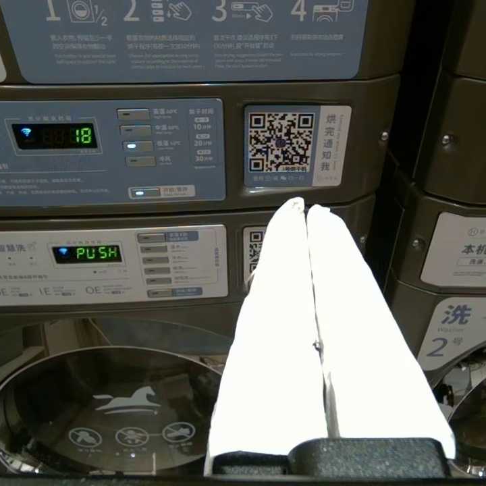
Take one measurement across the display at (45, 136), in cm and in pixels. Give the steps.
Real span ≈ 6.9 cm
Edges: (14, 136), (95, 136)
Apparent span = 95 - 14 = 81 px
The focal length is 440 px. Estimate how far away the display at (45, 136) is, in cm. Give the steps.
Depth = focal length × real span / apparent span = 440 × 6.9 / 81 = 37.5 cm
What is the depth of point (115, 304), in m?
0.509
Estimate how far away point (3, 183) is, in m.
0.407
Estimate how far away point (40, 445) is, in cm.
71.2
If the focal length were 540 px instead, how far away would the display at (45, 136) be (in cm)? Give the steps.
Depth = focal length × real span / apparent span = 540 × 6.9 / 81 = 46.0 cm
